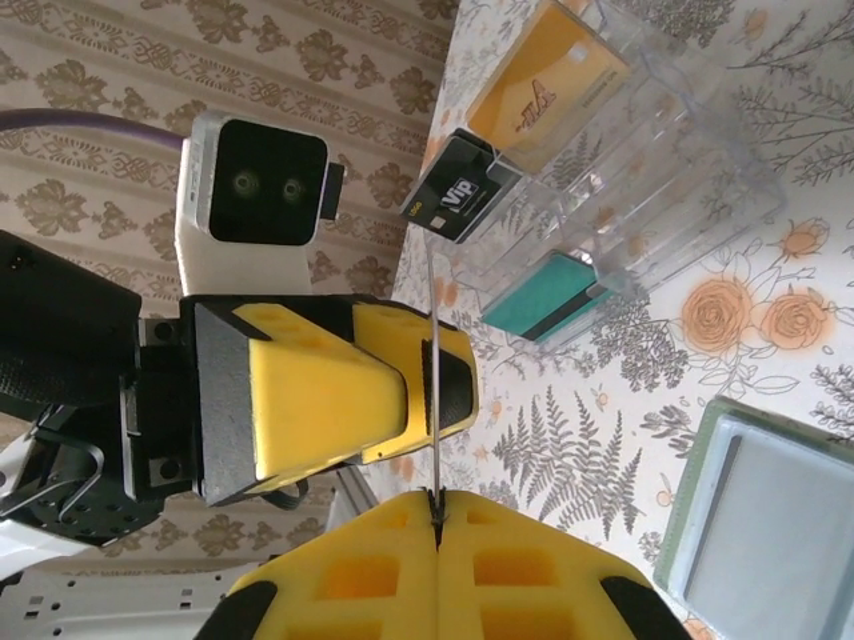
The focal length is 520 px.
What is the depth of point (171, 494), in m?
0.170
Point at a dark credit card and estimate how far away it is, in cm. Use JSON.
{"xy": [463, 183], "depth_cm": 35.7}
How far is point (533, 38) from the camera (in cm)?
27.2
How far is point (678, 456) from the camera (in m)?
0.282
